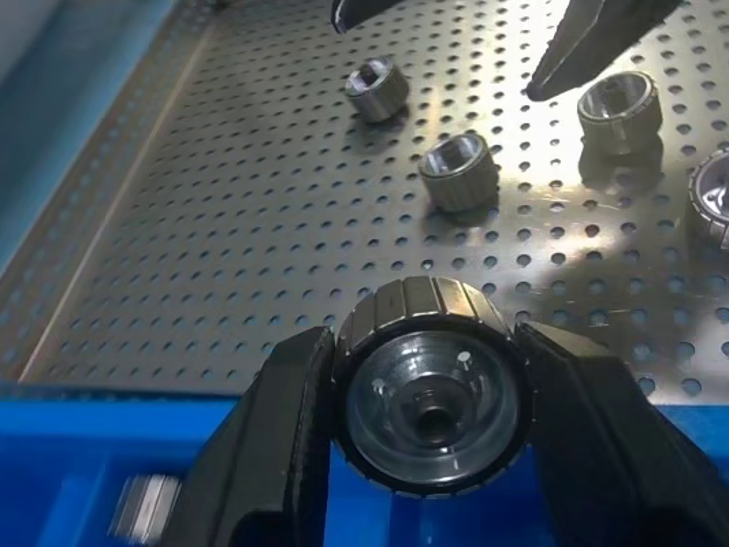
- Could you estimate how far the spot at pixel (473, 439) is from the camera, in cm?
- The camera is 9.6 cm from the spot at pixel (473, 439).
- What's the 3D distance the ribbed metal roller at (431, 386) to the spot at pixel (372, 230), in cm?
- Close to 19.1 cm.
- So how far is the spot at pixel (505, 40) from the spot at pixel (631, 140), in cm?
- Estimated: 12.4 cm.
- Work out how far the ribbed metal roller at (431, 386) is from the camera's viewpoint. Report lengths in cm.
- 9.1 cm or so.
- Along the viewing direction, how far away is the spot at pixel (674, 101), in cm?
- Estimated at 26.1 cm.
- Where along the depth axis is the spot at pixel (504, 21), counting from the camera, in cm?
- I'd say 34.7 cm.
